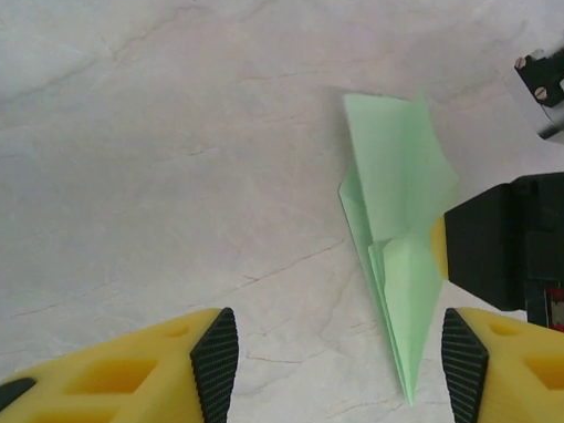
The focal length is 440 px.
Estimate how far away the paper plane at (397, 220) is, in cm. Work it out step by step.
Real span ~ 18.0 cm
Edges: (391, 350), (403, 100)
Span in pixels = sqrt((403 - 391)**2 + (350 - 100)**2) = 250 px
Depth = focal length * real span / span in pixels = 440 * 18.0 / 250 = 31.7 cm
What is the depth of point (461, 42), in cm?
39.5
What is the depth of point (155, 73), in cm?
25.8
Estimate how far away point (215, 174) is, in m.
0.253
